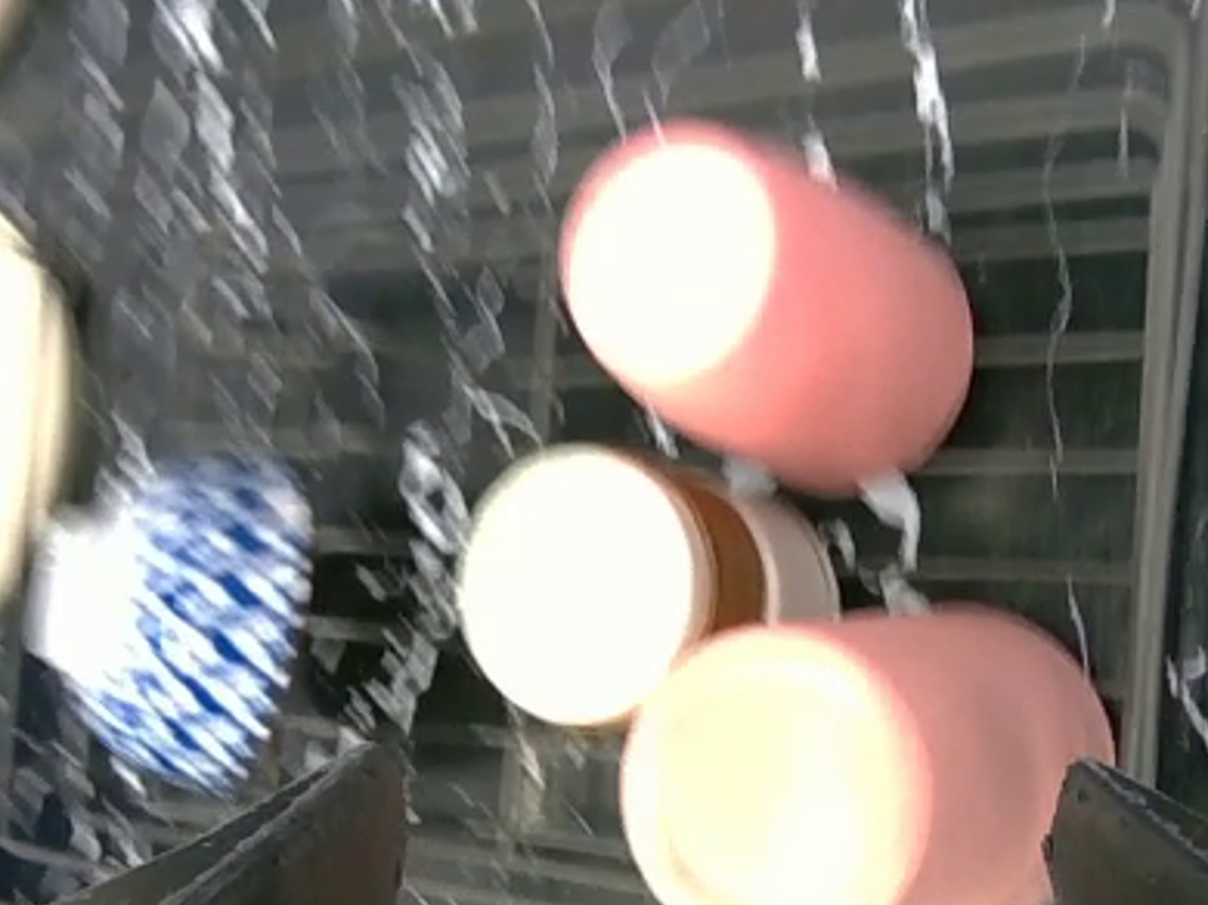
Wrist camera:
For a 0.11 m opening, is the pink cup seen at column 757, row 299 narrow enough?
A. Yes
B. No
A.
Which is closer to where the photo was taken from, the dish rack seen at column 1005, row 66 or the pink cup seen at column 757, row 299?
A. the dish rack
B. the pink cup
B.
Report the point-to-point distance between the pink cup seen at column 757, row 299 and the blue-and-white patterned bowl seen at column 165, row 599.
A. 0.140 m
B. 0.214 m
B.
